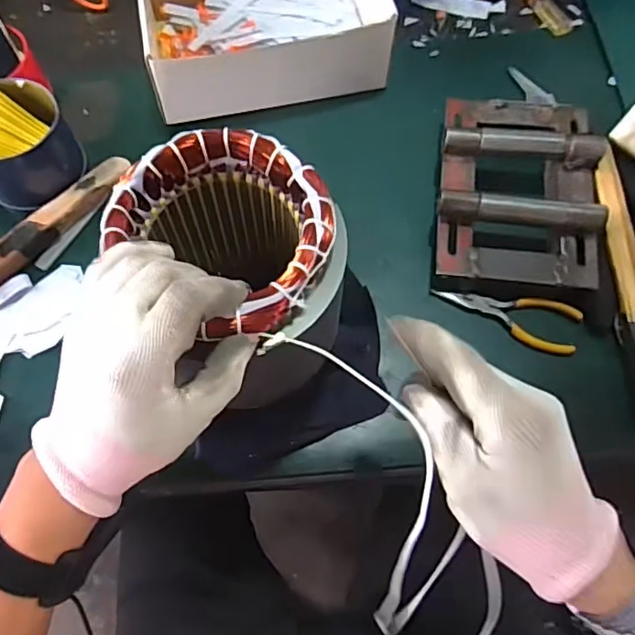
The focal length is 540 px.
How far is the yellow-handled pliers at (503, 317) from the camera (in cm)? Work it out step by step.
Edge pixels: (431, 291), (575, 350)
Real size across the line of sight ≈ 13.6 cm
Apparent size = sqrt((575 - 431)^2 + (350 - 291)^2) = 156 px
Distance from the camera = focal length * real size / apparent size = 540 * 13.6 / 156 = 47.1 cm
